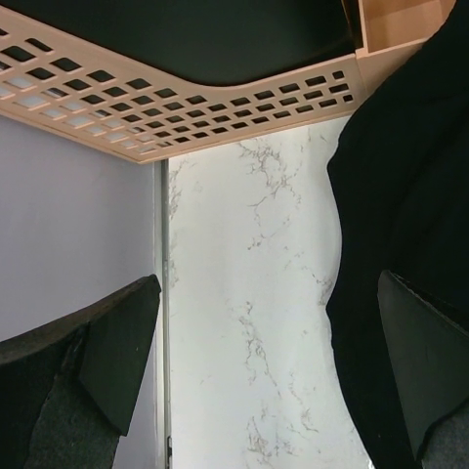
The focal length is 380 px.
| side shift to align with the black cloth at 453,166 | 14.0 centimeters right |
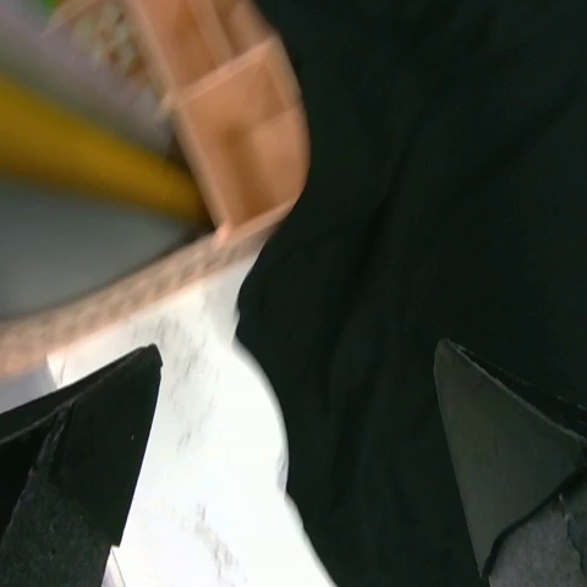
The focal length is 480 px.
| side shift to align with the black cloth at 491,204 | 12.5 centimeters right |
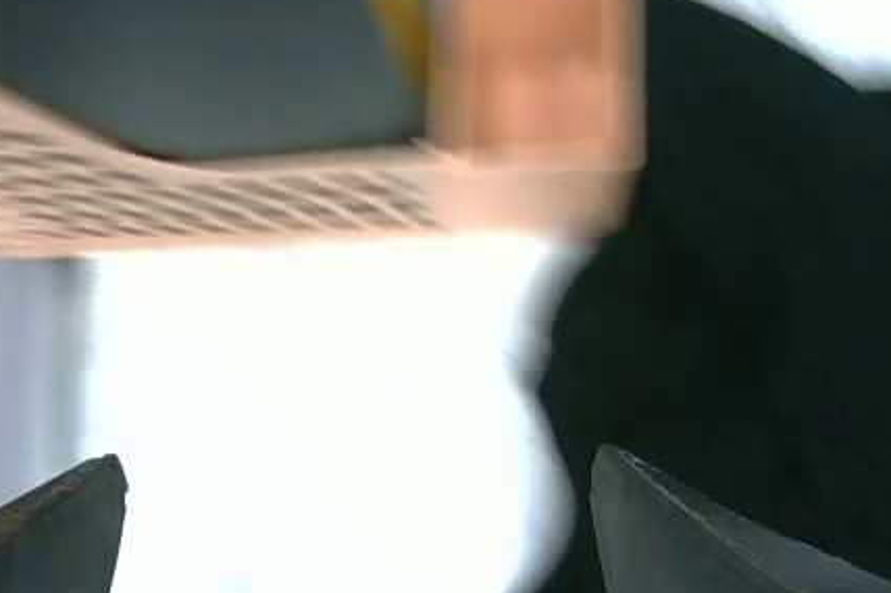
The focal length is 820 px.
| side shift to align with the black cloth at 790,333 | 16.6 centimeters right |
